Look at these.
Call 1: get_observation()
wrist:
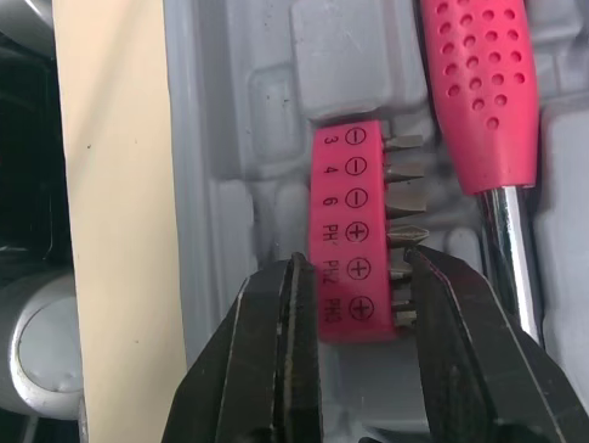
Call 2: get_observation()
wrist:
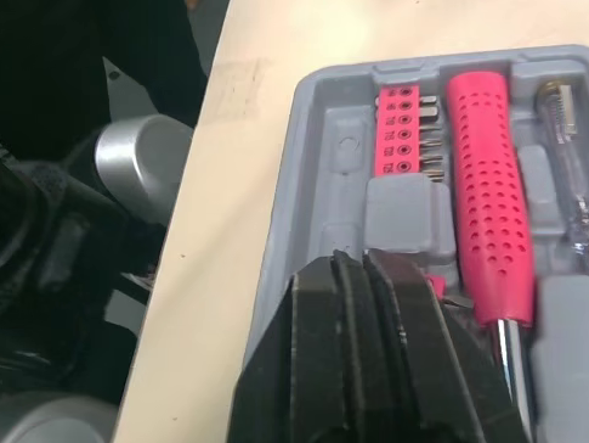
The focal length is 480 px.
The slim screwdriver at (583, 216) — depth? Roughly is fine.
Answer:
That's 14 centimetres.
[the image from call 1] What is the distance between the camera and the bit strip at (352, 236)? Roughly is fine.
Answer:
About 10 centimetres.
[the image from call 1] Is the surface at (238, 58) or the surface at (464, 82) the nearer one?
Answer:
The surface at (464, 82).
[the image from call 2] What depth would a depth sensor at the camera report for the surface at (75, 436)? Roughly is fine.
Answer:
The depth is 27 centimetres.
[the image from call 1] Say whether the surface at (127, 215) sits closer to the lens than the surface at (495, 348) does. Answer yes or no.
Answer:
no
